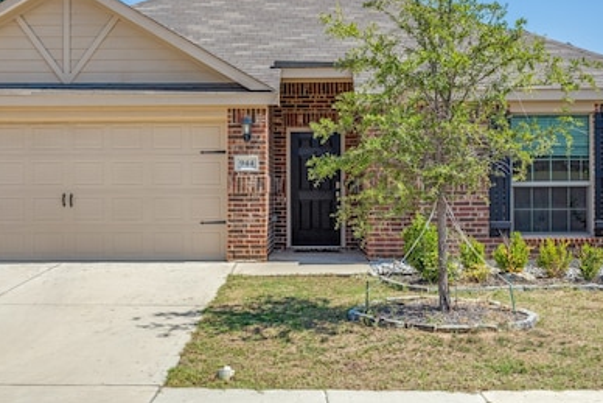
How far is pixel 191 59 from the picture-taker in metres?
11.5

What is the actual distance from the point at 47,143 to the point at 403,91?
6.44 metres

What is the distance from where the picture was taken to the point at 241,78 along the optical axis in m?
11.2

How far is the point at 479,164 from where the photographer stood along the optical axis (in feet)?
25.0

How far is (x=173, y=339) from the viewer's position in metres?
7.15

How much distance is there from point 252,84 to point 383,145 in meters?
4.30

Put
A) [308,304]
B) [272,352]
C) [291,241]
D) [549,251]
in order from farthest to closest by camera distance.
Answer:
[291,241] → [549,251] → [308,304] → [272,352]

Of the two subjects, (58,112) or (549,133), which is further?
(58,112)

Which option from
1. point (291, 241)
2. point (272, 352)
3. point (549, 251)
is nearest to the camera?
point (272, 352)

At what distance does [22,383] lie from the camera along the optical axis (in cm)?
594

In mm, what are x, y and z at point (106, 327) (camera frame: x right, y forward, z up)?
(-2110, 7703, -1359)

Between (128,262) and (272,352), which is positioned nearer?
(272,352)

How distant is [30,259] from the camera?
11573mm

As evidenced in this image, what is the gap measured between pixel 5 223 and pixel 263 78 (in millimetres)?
4863

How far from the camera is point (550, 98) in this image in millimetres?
11688

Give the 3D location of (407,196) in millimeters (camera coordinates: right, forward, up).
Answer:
(1113, 7524, 51)

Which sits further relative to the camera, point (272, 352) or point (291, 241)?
point (291, 241)

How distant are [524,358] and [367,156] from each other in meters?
2.52

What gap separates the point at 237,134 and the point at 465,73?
4561 mm

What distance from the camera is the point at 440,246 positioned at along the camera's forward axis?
795 centimetres

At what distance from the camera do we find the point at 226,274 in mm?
10474

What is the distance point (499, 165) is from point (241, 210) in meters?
4.21

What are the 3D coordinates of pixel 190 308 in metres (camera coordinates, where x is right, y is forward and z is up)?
(-1.32, 8.50, -1.27)
